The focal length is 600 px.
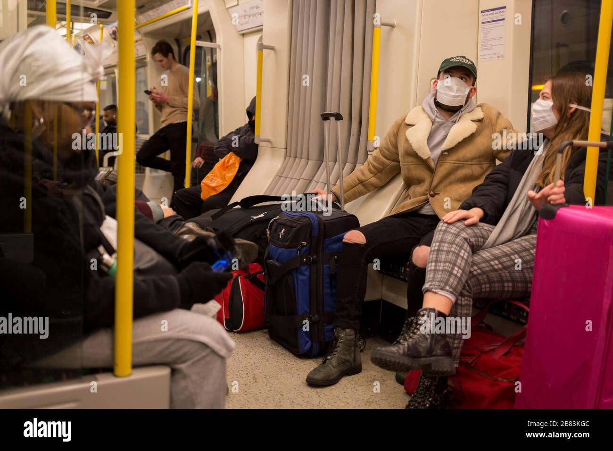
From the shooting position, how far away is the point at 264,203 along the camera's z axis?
4156 millimetres

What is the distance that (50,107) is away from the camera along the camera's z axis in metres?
1.25

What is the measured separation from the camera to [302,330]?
124 inches

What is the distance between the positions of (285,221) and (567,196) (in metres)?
1.47

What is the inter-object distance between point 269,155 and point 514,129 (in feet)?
8.24

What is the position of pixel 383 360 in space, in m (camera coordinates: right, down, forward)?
(0.27, 0.48, 2.11)

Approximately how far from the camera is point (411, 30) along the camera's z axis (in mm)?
3615

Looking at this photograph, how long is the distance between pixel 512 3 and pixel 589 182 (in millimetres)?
1572

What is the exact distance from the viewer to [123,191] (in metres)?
1.27

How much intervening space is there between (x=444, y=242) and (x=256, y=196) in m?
1.61

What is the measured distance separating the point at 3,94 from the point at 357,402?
1.96 m

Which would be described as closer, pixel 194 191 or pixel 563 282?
pixel 563 282

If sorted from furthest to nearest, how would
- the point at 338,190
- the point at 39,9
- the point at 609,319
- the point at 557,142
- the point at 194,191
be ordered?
the point at 194,191 → the point at 338,190 → the point at 557,142 → the point at 609,319 → the point at 39,9

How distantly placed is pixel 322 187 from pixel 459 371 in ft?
7.11

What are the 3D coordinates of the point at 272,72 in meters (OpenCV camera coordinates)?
(-0.30, -1.33, 5.19)

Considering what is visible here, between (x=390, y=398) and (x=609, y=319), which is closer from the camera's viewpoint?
(x=609, y=319)

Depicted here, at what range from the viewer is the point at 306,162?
4.78 m

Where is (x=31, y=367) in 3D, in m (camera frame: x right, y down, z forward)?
(-0.59, 0.31, 1.28)

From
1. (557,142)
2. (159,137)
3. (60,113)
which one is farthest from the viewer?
(159,137)

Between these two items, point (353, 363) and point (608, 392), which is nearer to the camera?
point (608, 392)

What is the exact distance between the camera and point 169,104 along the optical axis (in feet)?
23.0

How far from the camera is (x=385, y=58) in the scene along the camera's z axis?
3.88 meters

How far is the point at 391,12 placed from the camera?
3.79 m
